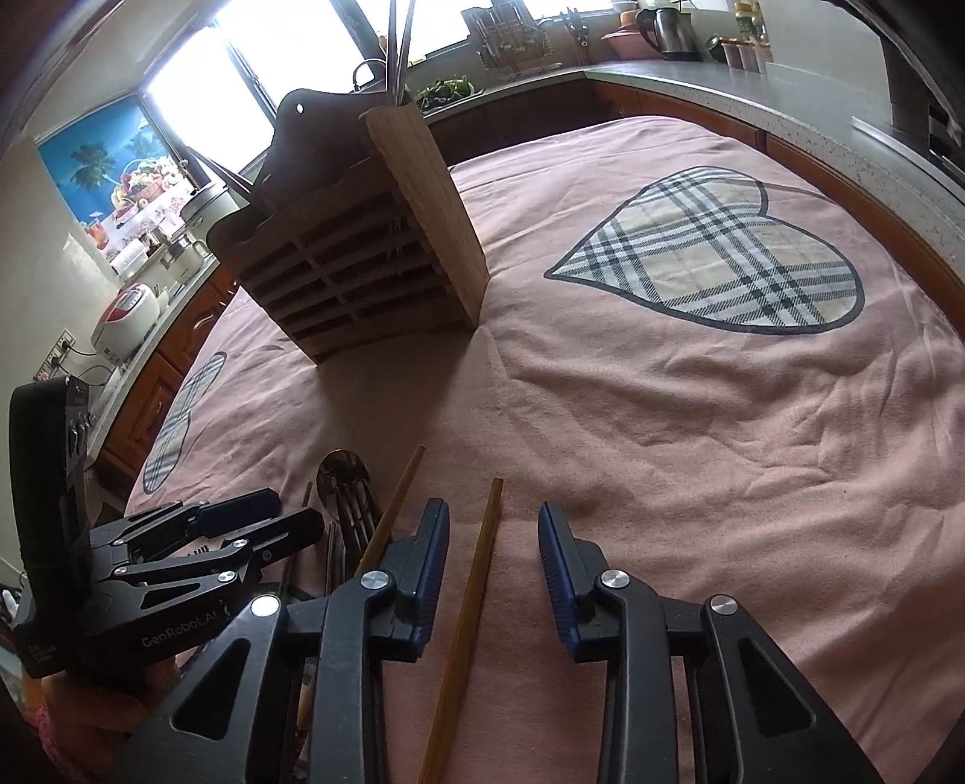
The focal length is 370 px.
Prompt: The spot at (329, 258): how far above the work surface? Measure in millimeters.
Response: 76 millimeters

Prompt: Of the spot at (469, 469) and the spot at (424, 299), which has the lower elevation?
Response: The spot at (469, 469)

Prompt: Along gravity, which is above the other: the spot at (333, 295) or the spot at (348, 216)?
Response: The spot at (348, 216)

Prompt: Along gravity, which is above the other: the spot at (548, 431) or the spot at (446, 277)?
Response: The spot at (446, 277)

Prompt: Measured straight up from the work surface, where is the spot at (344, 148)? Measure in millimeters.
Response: 124 millimeters

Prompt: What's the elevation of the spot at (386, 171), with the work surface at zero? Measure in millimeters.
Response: 104 millimeters

